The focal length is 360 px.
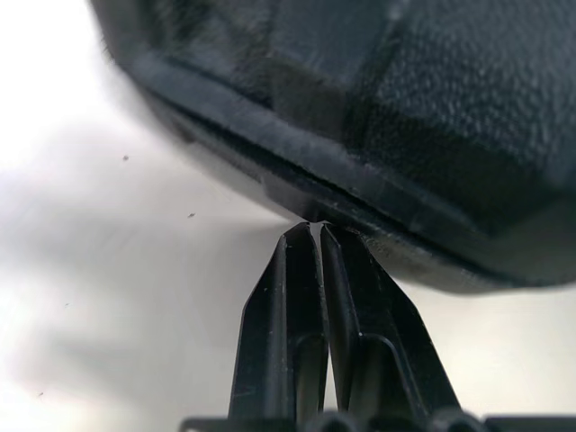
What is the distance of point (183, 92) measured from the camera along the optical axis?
7.0 cm

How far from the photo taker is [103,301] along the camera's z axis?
0.10m

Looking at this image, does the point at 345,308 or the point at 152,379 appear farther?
the point at 152,379

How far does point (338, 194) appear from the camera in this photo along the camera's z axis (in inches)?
2.77

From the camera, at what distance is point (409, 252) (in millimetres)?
74

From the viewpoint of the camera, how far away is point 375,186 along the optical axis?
6.5 centimetres

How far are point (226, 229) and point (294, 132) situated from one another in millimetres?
43

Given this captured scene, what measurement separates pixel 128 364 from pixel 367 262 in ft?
0.23

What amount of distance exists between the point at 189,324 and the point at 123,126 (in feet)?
0.19

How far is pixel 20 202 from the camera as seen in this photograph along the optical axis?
0.313ft

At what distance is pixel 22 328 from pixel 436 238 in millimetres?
108

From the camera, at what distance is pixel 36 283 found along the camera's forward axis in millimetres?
95

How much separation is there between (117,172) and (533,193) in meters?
0.10

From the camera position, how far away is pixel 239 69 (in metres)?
0.06

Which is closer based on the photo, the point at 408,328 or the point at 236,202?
the point at 408,328

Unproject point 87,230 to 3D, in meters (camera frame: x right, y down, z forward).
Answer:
(-0.055, 0.003, 0.096)

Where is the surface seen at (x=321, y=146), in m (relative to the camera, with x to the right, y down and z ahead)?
(0.006, -0.013, 0.065)

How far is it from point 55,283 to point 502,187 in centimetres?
10.9

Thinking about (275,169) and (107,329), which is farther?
(107,329)

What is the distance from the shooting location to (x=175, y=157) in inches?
3.99

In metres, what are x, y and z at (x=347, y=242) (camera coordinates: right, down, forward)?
(0.013, 0.005, 0.078)
